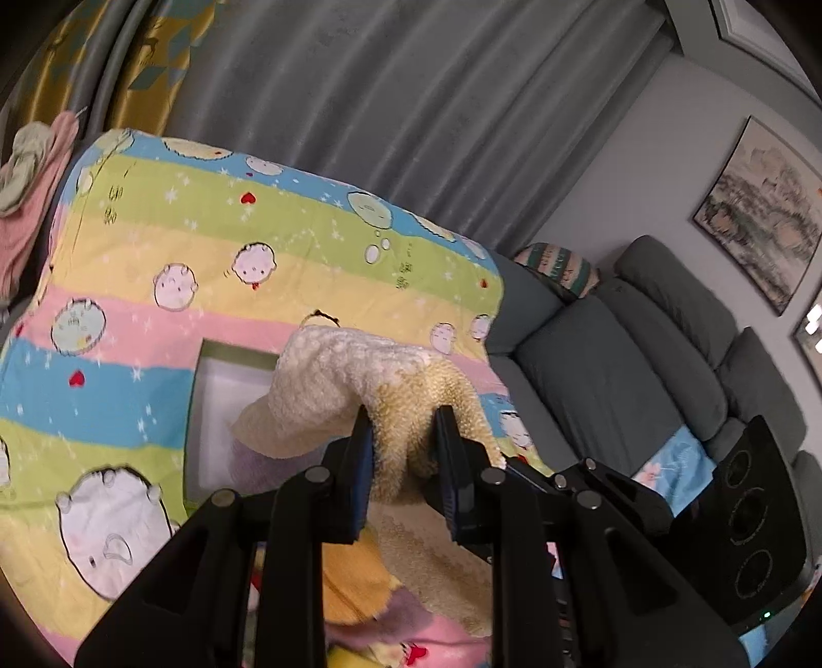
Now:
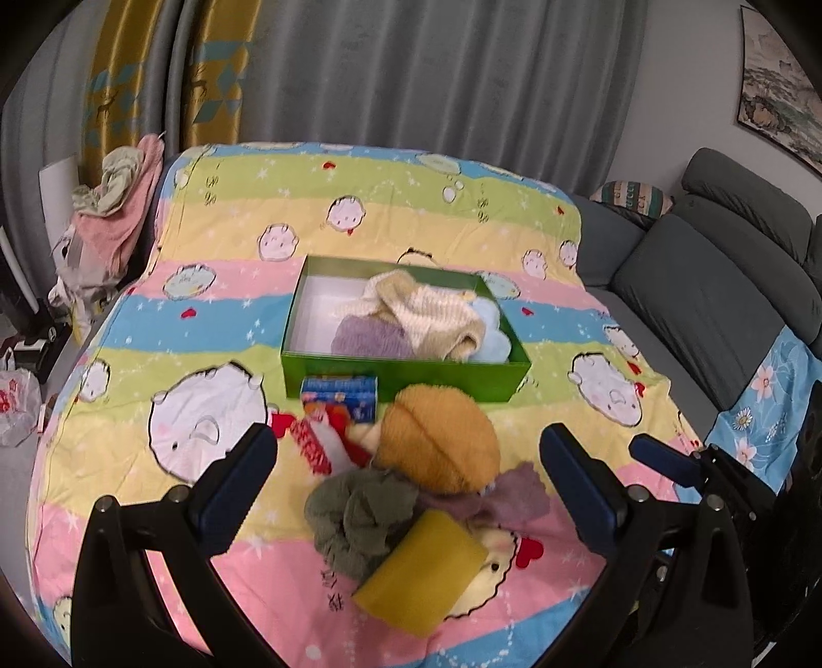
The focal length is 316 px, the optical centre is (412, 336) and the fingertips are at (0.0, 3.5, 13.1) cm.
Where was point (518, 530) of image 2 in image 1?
[407, 641]
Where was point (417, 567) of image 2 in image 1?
out of view
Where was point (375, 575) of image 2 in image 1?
out of view
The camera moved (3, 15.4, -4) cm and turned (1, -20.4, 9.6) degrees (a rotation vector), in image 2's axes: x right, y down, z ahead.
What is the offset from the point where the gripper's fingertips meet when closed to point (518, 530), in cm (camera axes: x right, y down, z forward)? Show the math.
In image 1: (407, 641)
Lens distortion: too large to triangulate
Depth by eye ≈ 24.7 cm
Right of the camera ≈ 10.1 cm
Down from the camera ≈ 18.4 cm
Offset = (right, down, depth) − fingertips = (10.1, 18.4, 24.7) − (0.0, 3.5, 13.1) = (10.1, 14.9, 11.6) cm
Between the fingers? no
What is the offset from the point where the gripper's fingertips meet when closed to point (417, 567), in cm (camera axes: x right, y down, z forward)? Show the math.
In image 1: out of view, so can't triangulate
Depth by eye ≈ 16.6 cm
Right of the camera ≈ 0.4 cm
Down from the camera ≈ 15.1 cm
Offset = (right, down, depth) − fingertips = (0.4, 15.1, 16.6) − (0.0, 3.5, 13.1) = (0.4, 11.6, 3.5) cm
Between the fingers? no
